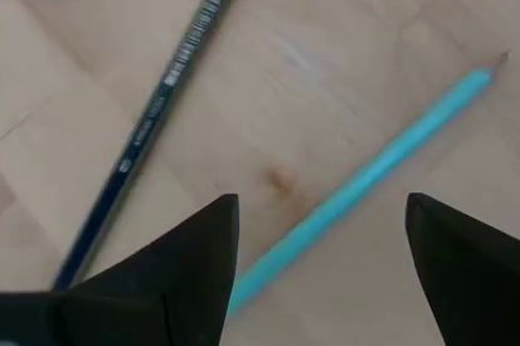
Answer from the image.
From the camera's angle, does the teal pencil seen at (383, 174) head right if it's pushed away from the dark pencil seen at (174, 74)?
Answer: yes
If the teal pencil seen at (383, 174) were moved to the other side of the dark pencil seen at (174, 74), which way would it travel in the picture, left or right?
Answer: left
